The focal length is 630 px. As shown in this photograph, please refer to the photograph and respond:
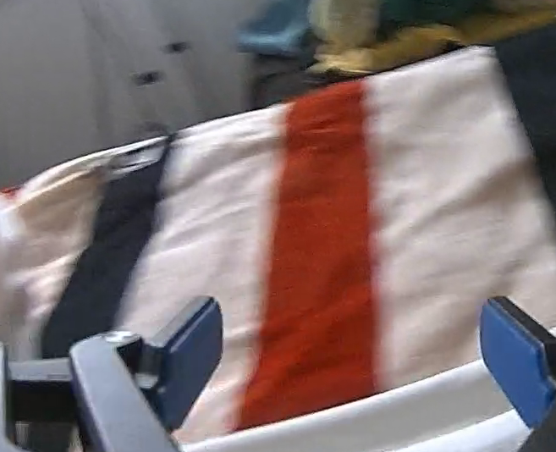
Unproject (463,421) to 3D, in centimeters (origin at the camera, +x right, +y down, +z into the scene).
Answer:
(8.8, 9.7, 28.9)

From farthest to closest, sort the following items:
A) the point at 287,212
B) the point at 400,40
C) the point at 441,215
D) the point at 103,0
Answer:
the point at 103,0, the point at 400,40, the point at 287,212, the point at 441,215

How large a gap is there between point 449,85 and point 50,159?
5.496 ft

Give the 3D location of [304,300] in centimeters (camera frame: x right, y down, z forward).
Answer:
(1.7, 4.9, 41.4)

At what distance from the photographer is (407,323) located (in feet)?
1.180

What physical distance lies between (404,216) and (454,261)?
6.6 centimetres

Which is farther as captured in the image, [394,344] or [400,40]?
[400,40]

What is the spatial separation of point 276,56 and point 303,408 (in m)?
1.199

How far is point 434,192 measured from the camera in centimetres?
44.5

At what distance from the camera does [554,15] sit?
1.010 m

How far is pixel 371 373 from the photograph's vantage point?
34.0 cm

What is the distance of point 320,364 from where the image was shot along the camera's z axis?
0.362 m

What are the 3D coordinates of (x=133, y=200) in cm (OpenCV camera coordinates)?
(-14.5, -2.4, 62.1)

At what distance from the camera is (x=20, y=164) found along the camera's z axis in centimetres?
196.2

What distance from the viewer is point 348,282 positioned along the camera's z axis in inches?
16.13

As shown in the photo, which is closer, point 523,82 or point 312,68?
point 523,82

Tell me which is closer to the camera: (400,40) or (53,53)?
(400,40)

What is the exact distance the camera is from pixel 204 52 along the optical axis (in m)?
1.708

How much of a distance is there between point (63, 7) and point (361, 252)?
160.2 cm

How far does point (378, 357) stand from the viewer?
34.7 centimetres

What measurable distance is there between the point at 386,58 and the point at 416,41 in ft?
0.217

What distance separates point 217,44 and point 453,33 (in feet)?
2.577

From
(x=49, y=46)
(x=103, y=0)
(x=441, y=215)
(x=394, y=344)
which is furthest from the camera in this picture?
(x=49, y=46)
